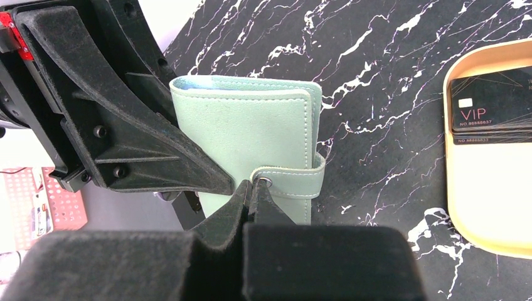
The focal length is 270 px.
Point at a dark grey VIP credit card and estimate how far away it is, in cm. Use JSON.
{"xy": [490, 95], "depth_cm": 26.1}
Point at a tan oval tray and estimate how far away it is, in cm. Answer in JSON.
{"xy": [488, 167], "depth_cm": 27.0}
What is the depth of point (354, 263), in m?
0.031
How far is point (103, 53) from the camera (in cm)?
14.8
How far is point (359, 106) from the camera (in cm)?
35.4
